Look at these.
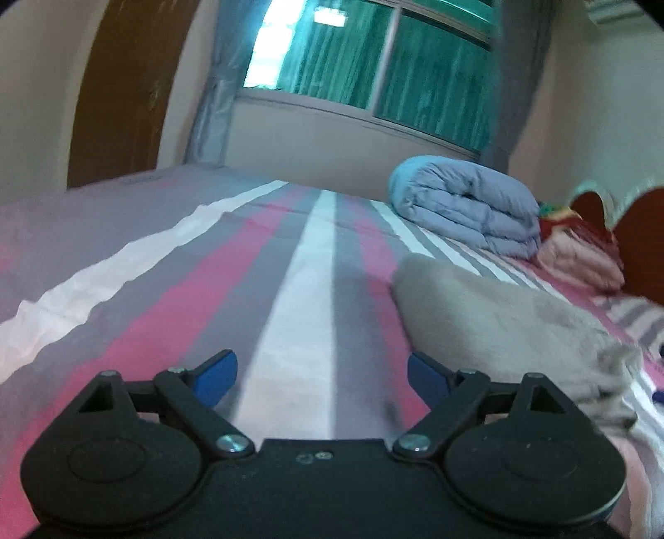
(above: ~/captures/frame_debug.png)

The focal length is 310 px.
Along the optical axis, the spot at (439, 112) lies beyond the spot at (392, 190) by 0.49 metres.
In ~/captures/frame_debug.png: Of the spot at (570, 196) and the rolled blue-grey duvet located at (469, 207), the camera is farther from the spot at (570, 196).
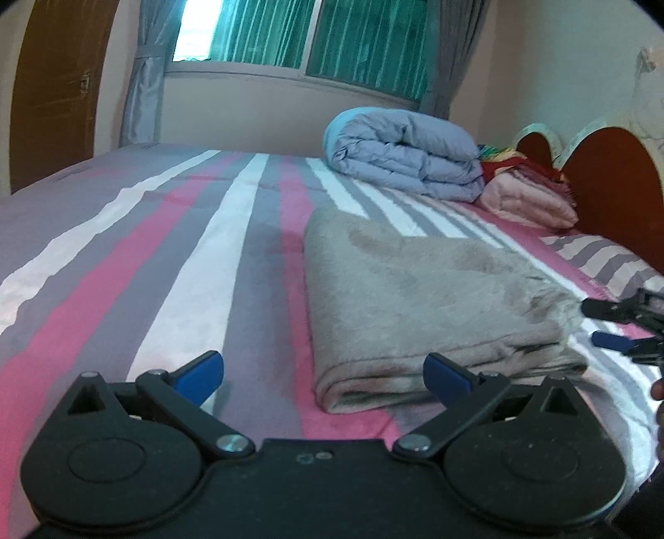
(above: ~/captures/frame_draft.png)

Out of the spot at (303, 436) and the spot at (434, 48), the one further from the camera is the spot at (434, 48).
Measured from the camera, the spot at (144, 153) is 0.89 metres away.
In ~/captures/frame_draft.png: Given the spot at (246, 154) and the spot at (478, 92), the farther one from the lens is the spot at (478, 92).
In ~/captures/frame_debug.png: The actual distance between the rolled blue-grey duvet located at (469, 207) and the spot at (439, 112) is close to 1.11 metres.
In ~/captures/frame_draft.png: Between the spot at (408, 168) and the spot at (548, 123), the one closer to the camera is the spot at (408, 168).
